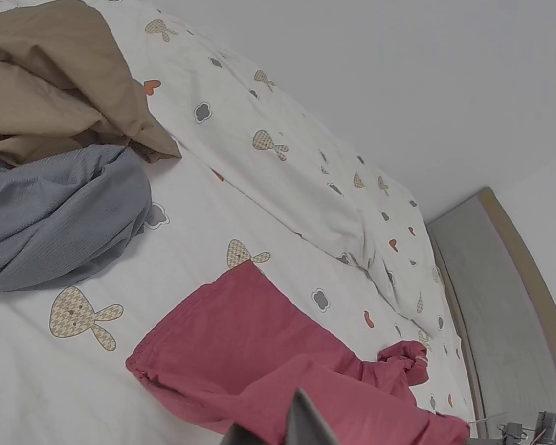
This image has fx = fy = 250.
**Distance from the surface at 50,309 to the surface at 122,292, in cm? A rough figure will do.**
~8cm.

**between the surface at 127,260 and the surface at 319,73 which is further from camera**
The surface at 319,73.

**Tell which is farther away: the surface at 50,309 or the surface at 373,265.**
The surface at 373,265.

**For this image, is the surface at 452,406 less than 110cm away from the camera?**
Yep.

